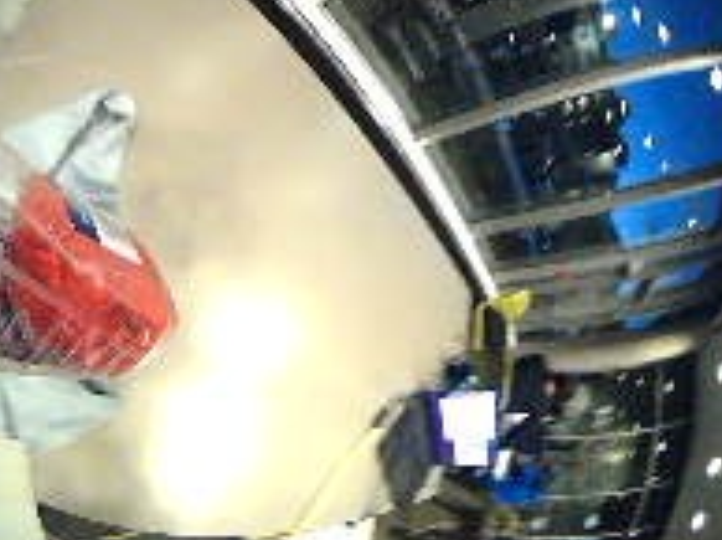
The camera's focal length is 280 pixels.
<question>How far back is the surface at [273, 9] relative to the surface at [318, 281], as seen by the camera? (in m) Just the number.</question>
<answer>0.648</answer>
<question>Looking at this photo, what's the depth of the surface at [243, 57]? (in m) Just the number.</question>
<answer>0.432</answer>
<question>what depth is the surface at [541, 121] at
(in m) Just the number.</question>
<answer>1.854</answer>
